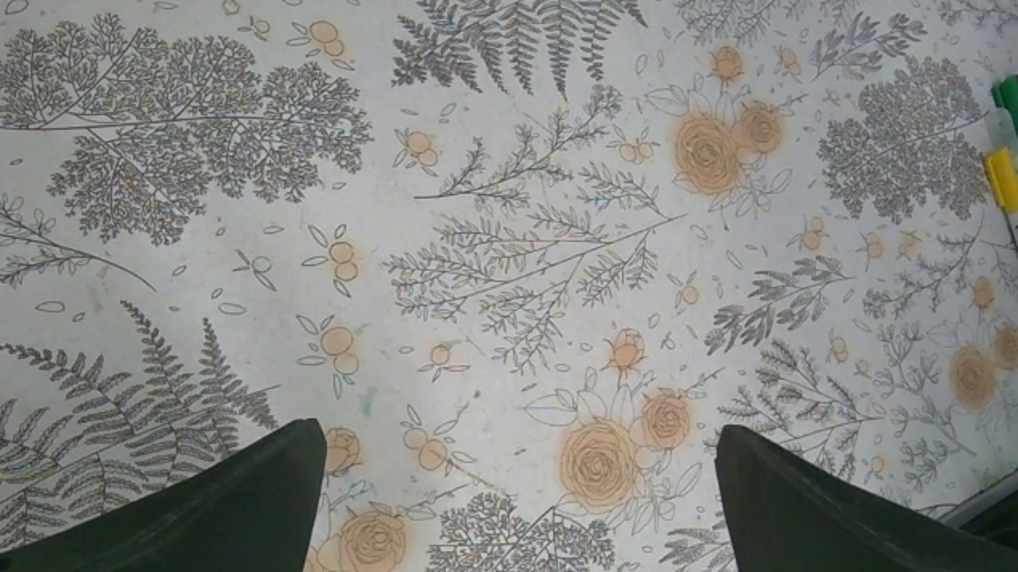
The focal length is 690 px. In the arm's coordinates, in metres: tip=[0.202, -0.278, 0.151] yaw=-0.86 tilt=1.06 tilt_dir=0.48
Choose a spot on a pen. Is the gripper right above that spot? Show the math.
Pen: at (999, 169)
Spot straight below the gripper: (392, 444)
Gap right in the picture ≈ 0.381 m
Gap up in the picture ≈ 0.179 m
Picture right, in the arm's axes = (cos(yaw), sin(yaw)) = (cos(-0.86), sin(-0.86)) = (0.652, -0.758)
Picture up, in the arm's axes = (-sin(yaw), cos(yaw)) = (0.758, 0.652)
Move = gap right * picture right + gap up * picture up = 0.381 * (0.652, -0.758) + 0.179 * (0.758, 0.652) = (0.384, -0.172) m
Target = tip + move = (0.202, -0.278) + (0.384, -0.172) = (0.586, -0.450) m
Length of the move = sqrt(0.384^2 + (-0.172)^2) = 0.421 m
Lined up (within 0.02 m)? 0.421 >= 0.02, so no
